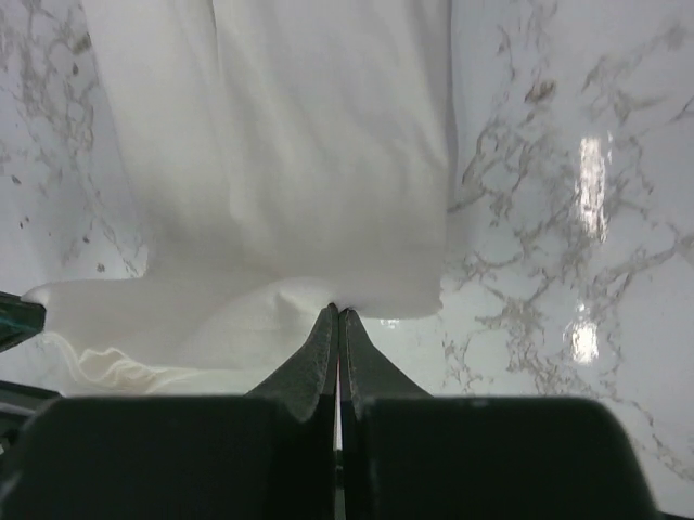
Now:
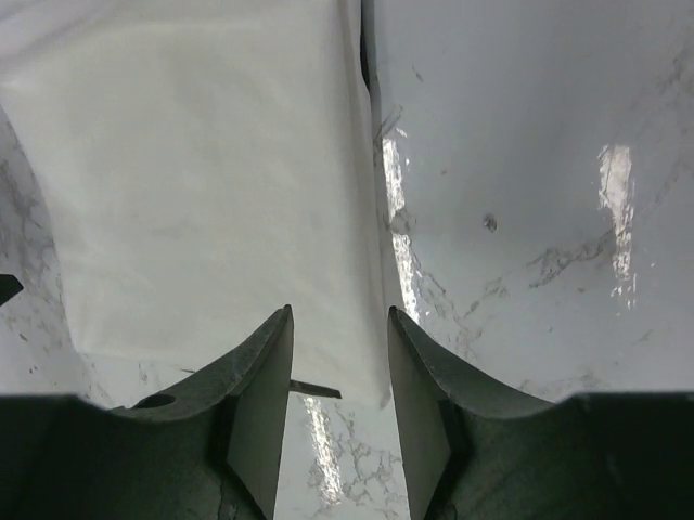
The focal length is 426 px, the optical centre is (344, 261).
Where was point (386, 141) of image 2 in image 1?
out of view
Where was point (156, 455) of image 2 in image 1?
on the gripper
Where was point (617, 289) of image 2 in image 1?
out of view
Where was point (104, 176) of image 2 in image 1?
out of view
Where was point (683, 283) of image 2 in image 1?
out of view
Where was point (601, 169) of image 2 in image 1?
out of view
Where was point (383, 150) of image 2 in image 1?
out of view
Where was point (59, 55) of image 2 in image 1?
out of view
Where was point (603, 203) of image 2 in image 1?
out of view
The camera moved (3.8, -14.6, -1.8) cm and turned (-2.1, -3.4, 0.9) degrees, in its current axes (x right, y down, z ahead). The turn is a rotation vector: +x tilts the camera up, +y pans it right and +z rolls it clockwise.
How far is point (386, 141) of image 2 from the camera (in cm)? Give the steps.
Same point in image 1: out of view, so can't triangulate
Depth ≈ 17.2 cm
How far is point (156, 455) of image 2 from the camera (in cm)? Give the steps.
Same point in image 1: it moves with the camera, so can't triangulate
Depth ≈ 4.9 cm
